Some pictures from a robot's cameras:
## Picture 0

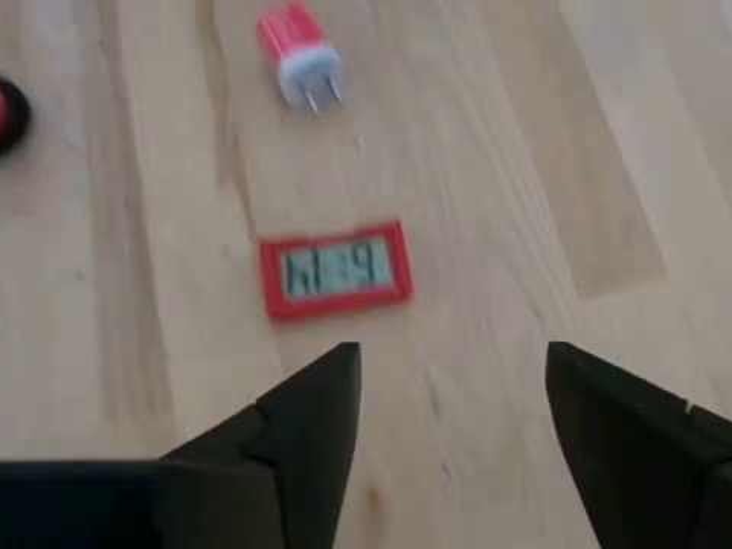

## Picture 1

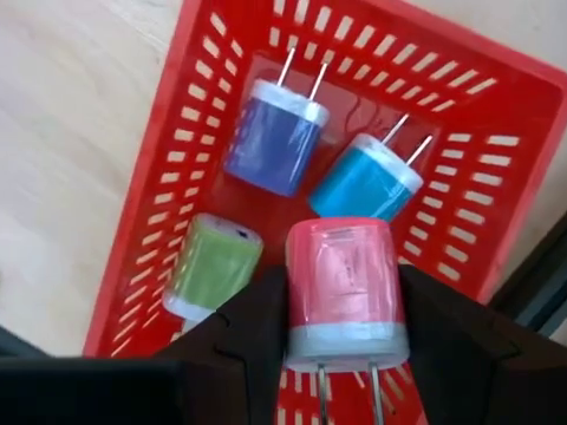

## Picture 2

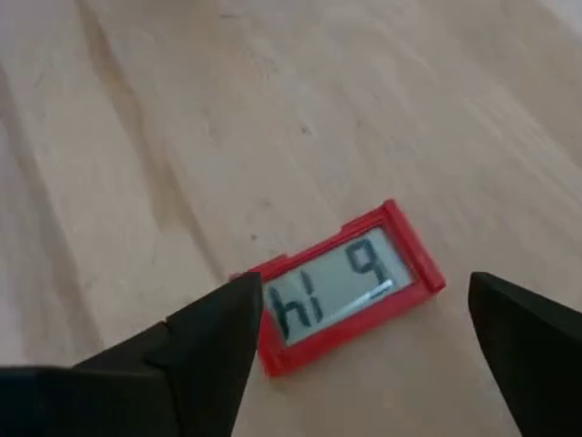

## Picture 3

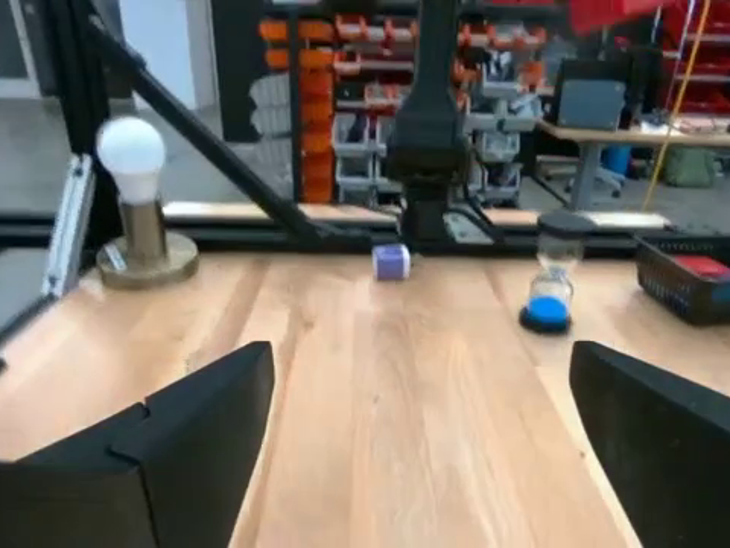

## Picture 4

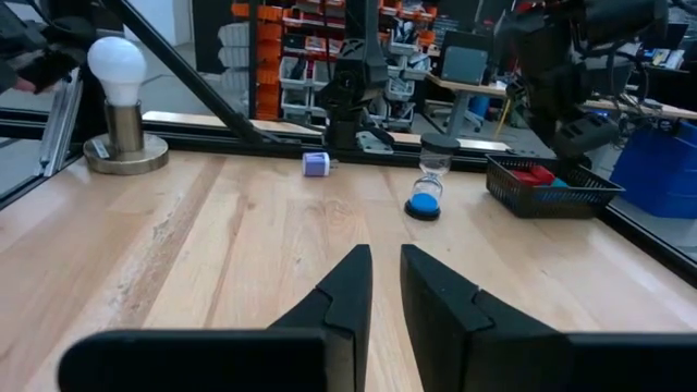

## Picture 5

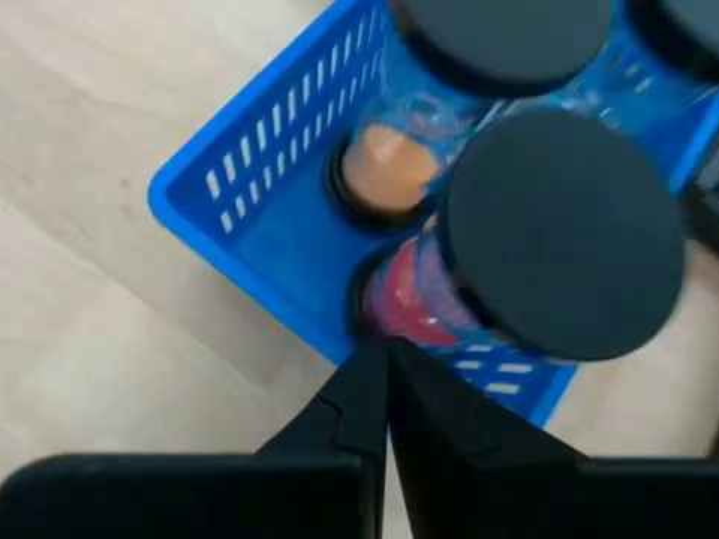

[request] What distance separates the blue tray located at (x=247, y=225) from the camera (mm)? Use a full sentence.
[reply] From where the picture was taken, the blue tray located at (x=247, y=225) is about 170 mm away.
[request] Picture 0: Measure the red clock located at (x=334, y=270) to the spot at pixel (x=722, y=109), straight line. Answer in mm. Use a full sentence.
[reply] The direct distance between the red clock located at (x=334, y=270) and the spot at pixel (x=722, y=109) works out to 229 mm.
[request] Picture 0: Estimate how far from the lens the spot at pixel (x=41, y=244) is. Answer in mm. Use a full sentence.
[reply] In camera coordinates, the spot at pixel (x=41, y=244) has a depth of 229 mm.
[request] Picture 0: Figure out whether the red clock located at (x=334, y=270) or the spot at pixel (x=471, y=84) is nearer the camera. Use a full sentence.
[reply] Comparing the spot at pixel (x=471, y=84) and the red clock located at (x=334, y=270), the smaller distance from the camera belongs to the red clock located at (x=334, y=270).
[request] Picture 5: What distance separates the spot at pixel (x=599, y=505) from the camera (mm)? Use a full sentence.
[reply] From the lens, the spot at pixel (x=599, y=505) is about 36 mm away.
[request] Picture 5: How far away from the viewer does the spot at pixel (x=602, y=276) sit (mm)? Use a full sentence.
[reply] Measured from the camera, the spot at pixel (x=602, y=276) is 77 mm away.
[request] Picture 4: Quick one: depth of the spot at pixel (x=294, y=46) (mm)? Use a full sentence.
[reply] Along the camera's viewing axis, the spot at pixel (x=294, y=46) is 2221 mm out.
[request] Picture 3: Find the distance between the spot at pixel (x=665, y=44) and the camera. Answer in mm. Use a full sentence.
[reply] The range from the camera to the spot at pixel (x=665, y=44) is 3693 mm.
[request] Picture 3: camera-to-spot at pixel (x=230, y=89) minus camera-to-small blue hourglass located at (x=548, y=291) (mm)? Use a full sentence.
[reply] Along the viewing axis, the spot at pixel (x=230, y=89) lies beyond the small blue hourglass located at (x=548, y=291) by 3379 mm.
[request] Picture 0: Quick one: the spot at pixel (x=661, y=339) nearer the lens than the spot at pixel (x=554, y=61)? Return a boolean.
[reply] true
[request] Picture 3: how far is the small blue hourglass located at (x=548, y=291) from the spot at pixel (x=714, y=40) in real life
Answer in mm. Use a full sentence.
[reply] In the real scene, the spot at pixel (x=714, y=40) and the small blue hourglass located at (x=548, y=291) are separated by 4704 mm, point to point.
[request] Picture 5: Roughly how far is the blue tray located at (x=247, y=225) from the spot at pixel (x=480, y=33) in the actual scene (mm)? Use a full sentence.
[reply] The 3D distance between the blue tray located at (x=247, y=225) and the spot at pixel (x=480, y=33) comes to 105 mm.
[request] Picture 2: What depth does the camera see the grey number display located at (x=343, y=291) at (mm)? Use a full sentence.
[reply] From the look of it, the grey number display located at (x=343, y=291) is 126 mm from the camera.
